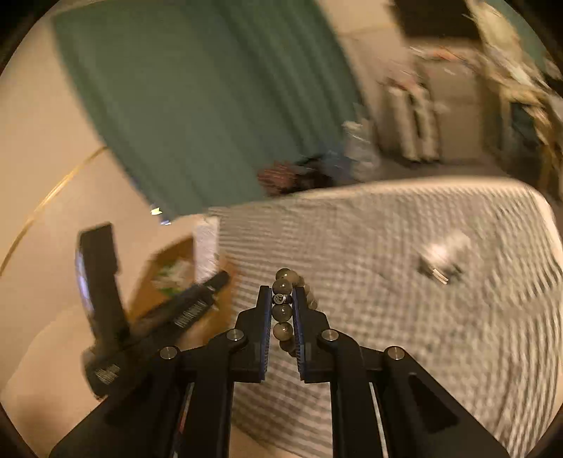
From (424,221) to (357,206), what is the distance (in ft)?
0.54

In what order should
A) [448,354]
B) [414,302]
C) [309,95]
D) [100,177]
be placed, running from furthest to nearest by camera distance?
1. [309,95]
2. [100,177]
3. [414,302]
4. [448,354]

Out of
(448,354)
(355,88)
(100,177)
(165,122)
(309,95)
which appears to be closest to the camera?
(448,354)

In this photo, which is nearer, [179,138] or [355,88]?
[179,138]

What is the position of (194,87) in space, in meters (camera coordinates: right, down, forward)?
(-0.609, -1.039, 1.168)

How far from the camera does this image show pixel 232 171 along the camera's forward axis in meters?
1.48

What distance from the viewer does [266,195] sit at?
1767 millimetres

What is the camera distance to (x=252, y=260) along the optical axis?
1.791 feet

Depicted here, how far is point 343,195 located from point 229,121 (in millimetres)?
1363

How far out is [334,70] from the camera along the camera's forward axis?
4.768 feet

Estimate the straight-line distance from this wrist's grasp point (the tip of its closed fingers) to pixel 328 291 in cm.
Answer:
27.9

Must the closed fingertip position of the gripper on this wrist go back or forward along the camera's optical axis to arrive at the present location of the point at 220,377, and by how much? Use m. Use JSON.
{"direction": "back", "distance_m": 0.071}

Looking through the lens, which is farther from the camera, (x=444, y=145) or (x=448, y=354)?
(x=444, y=145)

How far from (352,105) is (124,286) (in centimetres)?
216.5

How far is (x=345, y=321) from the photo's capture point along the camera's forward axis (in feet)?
1.09

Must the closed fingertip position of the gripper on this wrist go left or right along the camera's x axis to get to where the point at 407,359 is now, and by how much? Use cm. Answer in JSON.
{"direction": "right", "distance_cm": 4.6}

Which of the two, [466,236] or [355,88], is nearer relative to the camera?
[466,236]

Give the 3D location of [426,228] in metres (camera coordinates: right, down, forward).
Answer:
(0.281, -0.015, 0.353)

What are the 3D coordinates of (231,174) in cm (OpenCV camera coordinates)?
(-35.3, -43.9, 147.2)

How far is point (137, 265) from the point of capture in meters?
0.88

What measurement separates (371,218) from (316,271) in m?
0.17

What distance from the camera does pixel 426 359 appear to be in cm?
21.8

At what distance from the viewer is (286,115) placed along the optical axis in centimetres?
194.9

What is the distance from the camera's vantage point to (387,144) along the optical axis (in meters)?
1.69

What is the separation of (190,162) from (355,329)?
1.28 metres

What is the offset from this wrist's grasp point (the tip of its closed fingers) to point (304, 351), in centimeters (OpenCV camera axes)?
(0.8, 0.8, -5.3)

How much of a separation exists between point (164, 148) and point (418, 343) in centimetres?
137.5
